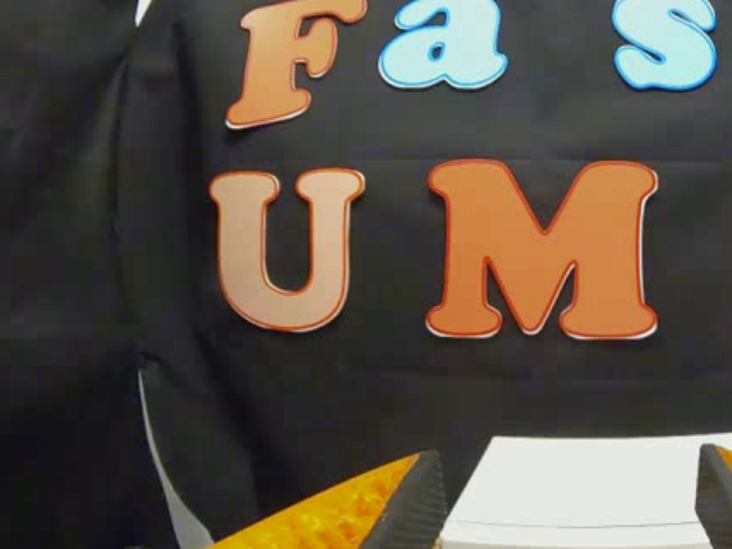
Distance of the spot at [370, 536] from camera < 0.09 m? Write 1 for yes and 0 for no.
0
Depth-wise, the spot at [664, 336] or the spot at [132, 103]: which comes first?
The spot at [664, 336] is the nearer one.
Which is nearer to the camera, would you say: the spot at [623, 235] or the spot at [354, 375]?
The spot at [623, 235] is closest.
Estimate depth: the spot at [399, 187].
Approximately 0.877 m.
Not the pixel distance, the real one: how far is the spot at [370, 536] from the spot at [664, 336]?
Estimated: 0.778 m.
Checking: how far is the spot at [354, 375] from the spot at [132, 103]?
That's roughly 0.761 m.
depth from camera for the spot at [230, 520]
1.037 m.
